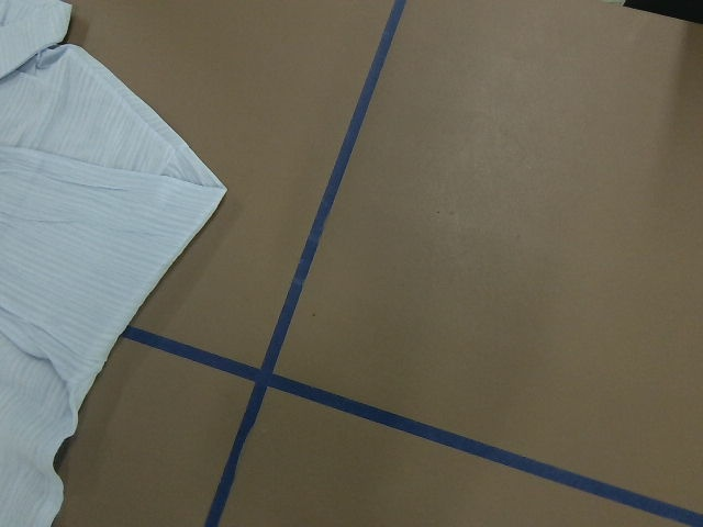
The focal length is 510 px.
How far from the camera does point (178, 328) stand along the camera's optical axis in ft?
1.311

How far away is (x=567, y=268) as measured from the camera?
1.302ft

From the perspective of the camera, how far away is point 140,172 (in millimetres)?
433

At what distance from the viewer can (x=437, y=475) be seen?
36.5 cm

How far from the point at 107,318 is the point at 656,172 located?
1.487 feet

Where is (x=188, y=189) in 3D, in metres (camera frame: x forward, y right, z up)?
(0.422, -0.137, 0.060)

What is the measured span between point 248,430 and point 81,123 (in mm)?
305

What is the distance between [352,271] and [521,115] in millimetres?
196

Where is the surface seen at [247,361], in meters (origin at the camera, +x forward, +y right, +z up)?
(0.391, -0.081, -0.077)

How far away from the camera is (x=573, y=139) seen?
0.422 metres

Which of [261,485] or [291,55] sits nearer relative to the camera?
[261,485]

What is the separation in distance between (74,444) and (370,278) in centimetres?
25.7

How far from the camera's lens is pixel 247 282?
1.332ft

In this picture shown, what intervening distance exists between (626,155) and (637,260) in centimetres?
8.9

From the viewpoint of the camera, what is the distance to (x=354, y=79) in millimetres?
445

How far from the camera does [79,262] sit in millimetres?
414

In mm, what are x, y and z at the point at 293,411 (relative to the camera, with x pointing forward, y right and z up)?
(380, -44, -112)

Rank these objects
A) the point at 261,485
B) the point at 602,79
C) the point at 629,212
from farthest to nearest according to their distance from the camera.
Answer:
the point at 602,79 → the point at 629,212 → the point at 261,485

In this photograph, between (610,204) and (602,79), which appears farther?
(602,79)

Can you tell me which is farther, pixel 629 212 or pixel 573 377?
pixel 629 212

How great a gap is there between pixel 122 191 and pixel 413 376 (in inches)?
11.24

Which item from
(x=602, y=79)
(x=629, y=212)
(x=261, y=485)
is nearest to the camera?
(x=261, y=485)

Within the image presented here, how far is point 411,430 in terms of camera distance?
373 millimetres
